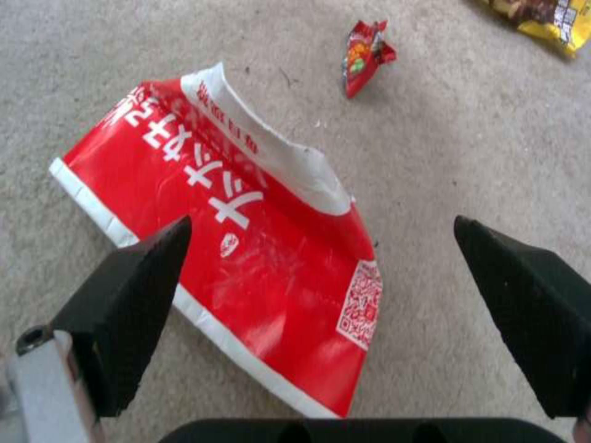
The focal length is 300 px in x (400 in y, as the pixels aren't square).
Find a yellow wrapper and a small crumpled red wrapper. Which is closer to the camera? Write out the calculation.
Yellow wrapper: pixel (542, 22), depth: about 37.1 cm
Small crumpled red wrapper: pixel (364, 57), depth: about 24.9 cm
Depths: 24.9 < 37.1
Answer: small crumpled red wrapper
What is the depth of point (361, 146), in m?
0.231
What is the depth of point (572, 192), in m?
0.285
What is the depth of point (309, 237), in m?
0.148
